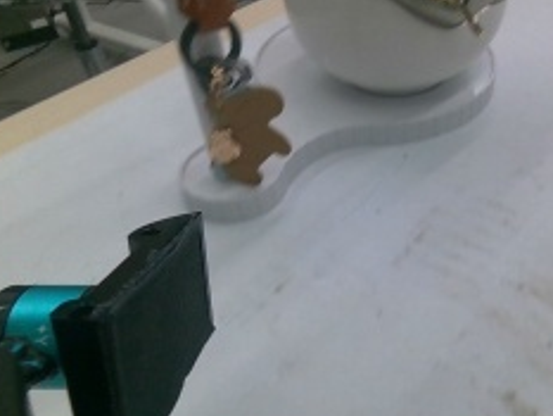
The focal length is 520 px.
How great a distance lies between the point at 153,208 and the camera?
0.970 ft

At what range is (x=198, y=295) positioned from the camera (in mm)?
102

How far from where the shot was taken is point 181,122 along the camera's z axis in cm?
35.5

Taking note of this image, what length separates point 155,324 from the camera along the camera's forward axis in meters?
0.084

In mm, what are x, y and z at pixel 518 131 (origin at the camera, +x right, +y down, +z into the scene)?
(151, -48, 307)

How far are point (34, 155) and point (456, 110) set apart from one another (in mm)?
262

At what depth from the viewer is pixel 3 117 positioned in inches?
64.41

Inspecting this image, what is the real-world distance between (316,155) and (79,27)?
1006mm

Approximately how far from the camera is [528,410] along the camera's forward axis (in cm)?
18.2

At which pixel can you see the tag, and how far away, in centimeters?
[238,136], 25.6 centimeters

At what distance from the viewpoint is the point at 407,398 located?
0.636 feet

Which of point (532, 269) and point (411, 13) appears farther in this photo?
point (411, 13)

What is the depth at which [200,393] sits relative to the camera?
0.687ft

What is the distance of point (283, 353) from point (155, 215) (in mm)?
115

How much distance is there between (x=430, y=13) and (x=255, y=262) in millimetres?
153

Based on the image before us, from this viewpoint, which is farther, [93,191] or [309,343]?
[93,191]

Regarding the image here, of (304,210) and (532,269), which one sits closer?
(532,269)

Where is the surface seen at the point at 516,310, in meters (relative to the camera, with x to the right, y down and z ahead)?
(0.107, 0.045, 0.215)
